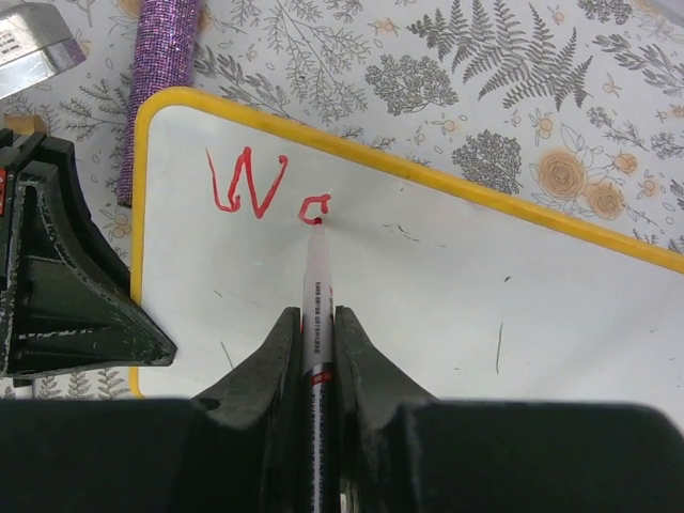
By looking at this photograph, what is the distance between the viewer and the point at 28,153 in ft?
0.628

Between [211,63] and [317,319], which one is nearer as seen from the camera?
[317,319]

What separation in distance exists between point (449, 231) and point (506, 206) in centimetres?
2.3

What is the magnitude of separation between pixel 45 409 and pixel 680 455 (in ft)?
0.149

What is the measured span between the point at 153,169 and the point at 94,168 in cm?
17.7

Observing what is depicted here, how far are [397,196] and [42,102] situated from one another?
0.302 meters

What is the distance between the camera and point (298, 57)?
1.195 ft

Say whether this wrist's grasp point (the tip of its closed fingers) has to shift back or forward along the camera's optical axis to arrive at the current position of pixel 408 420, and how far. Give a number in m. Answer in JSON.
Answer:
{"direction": "back", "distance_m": 0.111}

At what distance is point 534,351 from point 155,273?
0.182 meters

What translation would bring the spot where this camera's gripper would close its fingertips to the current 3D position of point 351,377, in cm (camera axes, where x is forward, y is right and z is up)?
(-6.0, 0.9, -0.3)

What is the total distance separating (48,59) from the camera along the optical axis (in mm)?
160

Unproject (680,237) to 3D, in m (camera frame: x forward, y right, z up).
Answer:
(0.380, 0.271, 0.015)

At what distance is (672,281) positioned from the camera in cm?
18.4

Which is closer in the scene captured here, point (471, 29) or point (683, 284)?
point (683, 284)

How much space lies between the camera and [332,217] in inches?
7.44

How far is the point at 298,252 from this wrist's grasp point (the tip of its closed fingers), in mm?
57

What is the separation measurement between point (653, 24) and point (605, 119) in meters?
0.104

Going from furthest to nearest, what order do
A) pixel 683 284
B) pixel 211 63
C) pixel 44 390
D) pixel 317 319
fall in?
pixel 211 63, pixel 44 390, pixel 683 284, pixel 317 319

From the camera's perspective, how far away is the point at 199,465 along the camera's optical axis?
0.040m

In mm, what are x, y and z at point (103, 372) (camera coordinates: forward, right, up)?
(309, -165, -80)

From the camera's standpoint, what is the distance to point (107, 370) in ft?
1.015

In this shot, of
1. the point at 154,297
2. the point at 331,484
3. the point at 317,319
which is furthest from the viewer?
the point at 154,297

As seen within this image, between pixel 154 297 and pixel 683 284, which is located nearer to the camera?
pixel 683 284

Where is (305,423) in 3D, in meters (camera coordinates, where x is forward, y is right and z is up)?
(0.097, -0.008, -0.035)

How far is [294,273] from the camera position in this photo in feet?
0.680

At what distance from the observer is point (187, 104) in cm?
17.2

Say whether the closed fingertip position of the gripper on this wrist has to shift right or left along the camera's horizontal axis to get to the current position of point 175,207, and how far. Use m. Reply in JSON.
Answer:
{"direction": "left", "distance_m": 0.065}
